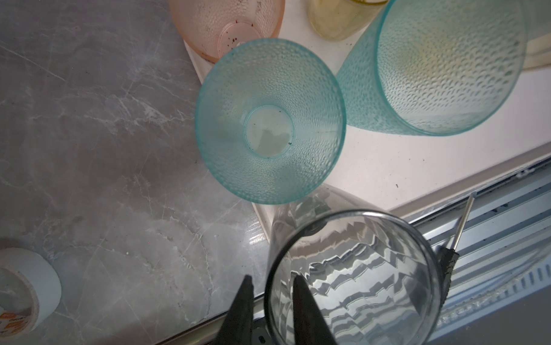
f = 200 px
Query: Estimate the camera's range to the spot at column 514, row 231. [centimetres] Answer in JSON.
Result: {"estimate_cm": 24.8}
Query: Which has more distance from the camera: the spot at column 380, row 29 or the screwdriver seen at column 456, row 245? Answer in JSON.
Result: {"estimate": "screwdriver seen at column 456, row 245"}
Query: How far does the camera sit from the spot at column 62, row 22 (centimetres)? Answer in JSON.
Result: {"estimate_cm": 20.1}
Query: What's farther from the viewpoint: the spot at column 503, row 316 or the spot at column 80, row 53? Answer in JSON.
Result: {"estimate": "spot at column 503, row 316"}
